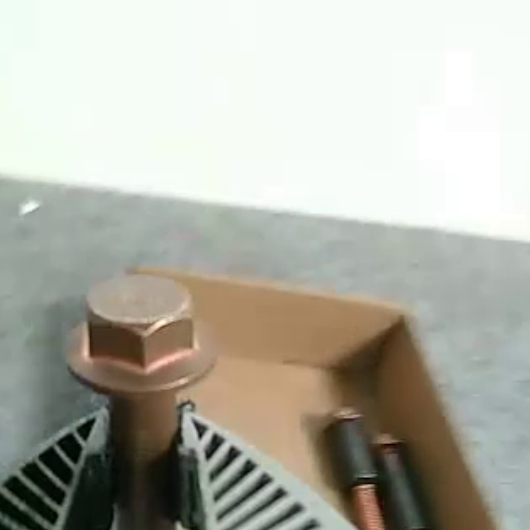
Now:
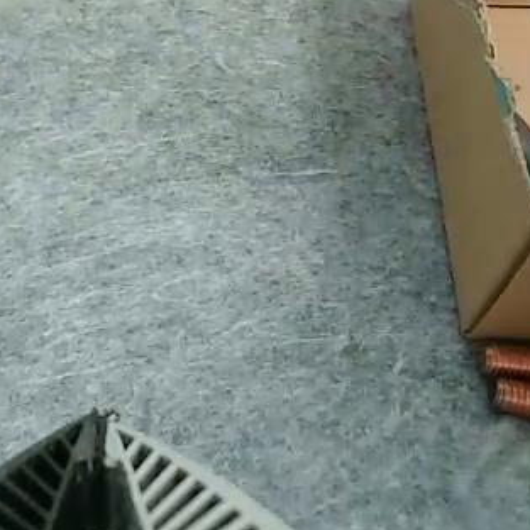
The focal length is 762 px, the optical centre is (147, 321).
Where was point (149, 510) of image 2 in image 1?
on the gripper
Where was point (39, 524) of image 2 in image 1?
on the gripper
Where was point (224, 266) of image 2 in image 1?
out of view
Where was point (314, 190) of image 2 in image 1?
hidden
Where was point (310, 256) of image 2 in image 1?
out of view
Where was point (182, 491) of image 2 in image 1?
on the gripper
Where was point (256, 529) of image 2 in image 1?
on the gripper
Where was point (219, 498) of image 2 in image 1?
on the gripper
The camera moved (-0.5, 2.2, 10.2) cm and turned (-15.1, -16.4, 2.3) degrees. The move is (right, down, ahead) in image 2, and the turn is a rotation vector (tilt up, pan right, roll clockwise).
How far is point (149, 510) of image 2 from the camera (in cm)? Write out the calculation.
Match in image 1: it moves with the camera, so can't triangulate
Depth ≈ 10.7 cm
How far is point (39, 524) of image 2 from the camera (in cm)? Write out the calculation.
Match in image 1: it moves with the camera, so can't triangulate
Depth ≈ 10.6 cm
